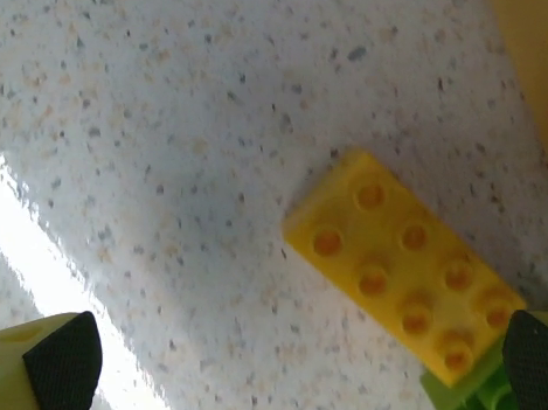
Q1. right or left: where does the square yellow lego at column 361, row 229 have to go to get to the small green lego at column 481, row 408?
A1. Right.

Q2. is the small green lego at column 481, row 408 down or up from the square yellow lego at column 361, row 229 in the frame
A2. Down.

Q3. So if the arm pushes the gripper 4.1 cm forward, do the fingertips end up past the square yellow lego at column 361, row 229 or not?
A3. Yes.

